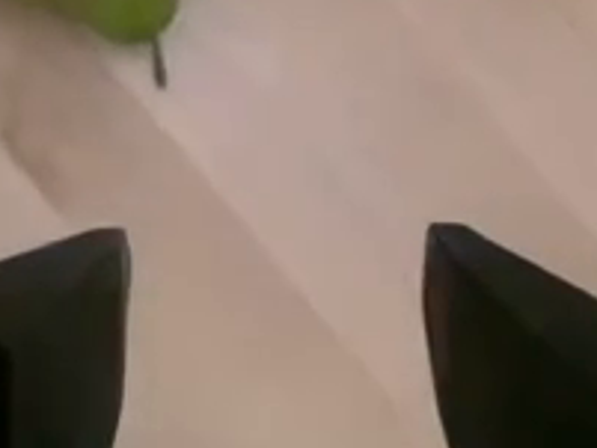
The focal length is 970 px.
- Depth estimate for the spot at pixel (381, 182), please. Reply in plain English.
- Its depth is about 35.4 cm.
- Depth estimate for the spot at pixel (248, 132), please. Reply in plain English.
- Its depth is about 34.6 cm.
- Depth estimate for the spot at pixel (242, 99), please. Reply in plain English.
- Its depth is about 34.6 cm.
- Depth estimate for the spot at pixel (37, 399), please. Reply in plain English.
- Its depth is about 7.1 cm.
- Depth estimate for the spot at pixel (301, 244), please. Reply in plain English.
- Its depth is about 34.8 cm.
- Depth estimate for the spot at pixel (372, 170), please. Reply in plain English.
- Its depth is about 35.4 cm.
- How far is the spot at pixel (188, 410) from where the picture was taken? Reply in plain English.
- It's about 33.8 cm away.
